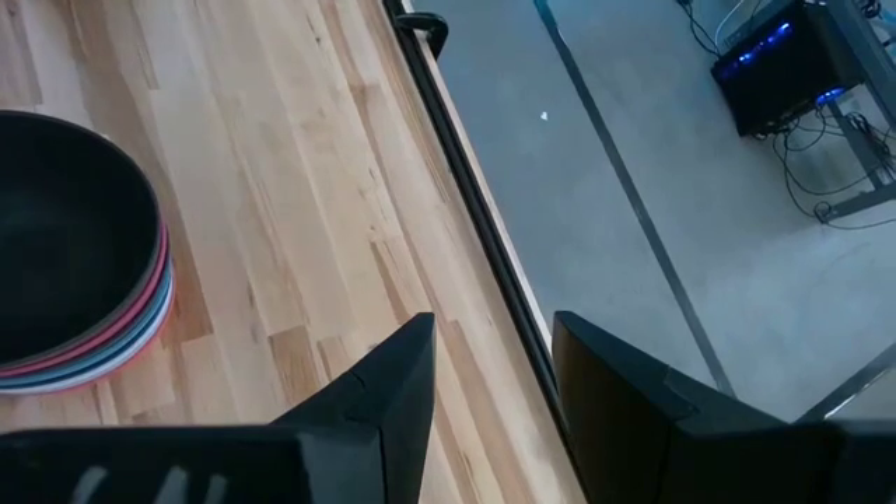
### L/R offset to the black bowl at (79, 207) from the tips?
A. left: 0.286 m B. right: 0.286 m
A. left: 0.286 m

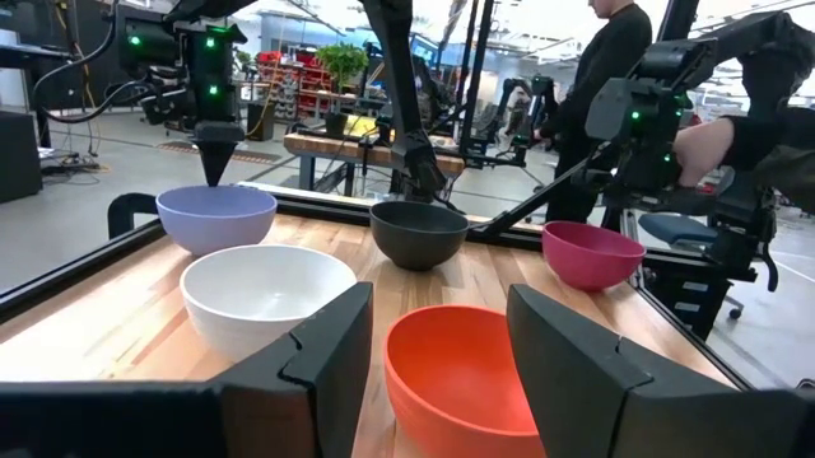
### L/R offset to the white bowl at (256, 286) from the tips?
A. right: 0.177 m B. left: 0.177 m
B. left: 0.177 m

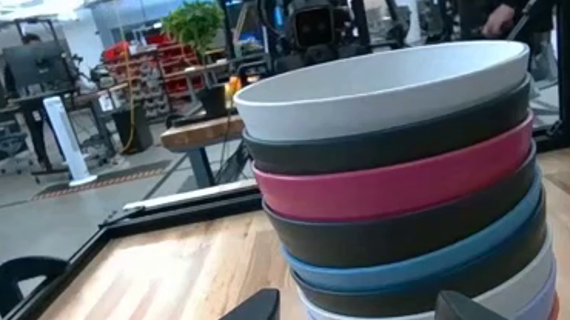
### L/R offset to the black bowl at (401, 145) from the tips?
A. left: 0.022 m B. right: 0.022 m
B. right: 0.022 m

